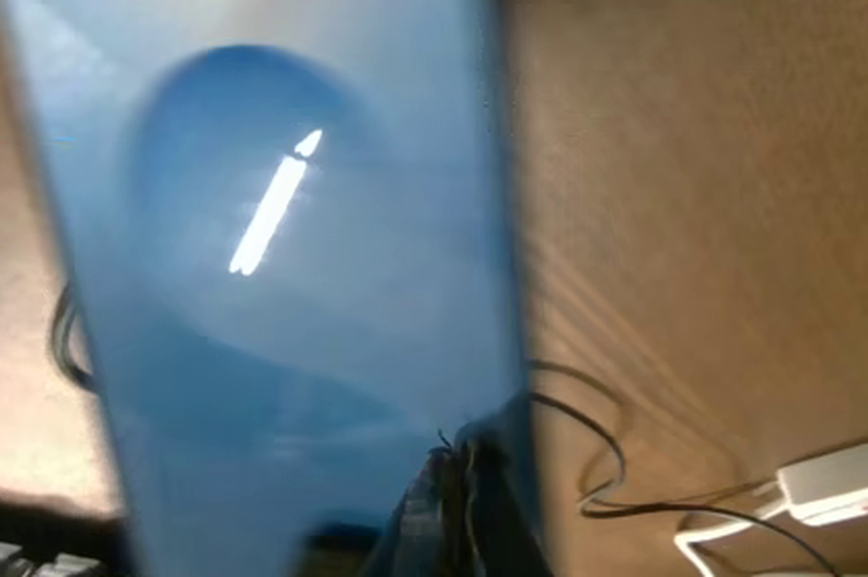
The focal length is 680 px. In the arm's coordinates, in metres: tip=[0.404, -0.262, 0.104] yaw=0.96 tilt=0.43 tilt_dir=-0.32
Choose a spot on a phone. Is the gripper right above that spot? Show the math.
Phone: at (246, 13)
Spot straight below the gripper: (417, 55)
Gap right in the image: about -0.038 m
Gap up in the image: about 0.012 m
Image right, in the arm's axes = (cos(yaw), sin(yaw)) = (cos(0.96), sin(0.96)) = (0.574, 0.819)
Image up, in the arm's axes = (-sin(yaw), cos(yaw)) = (-0.819, 0.574)
Move = gap right * image right + gap up * image up = -0.038 * (0.574, 0.819) + 0.012 * (-0.819, 0.574) = (-0.032, -0.024) m
Goal = tip + move = (0.404, -0.262) + (-0.032, -0.024) = (0.372, -0.286) m
Length of the move = sqrt((-0.032)^2 + (-0.024)^2) = 0.040 m
Lined up (within 0.02 m)? 0.040 >= 0.02, so no
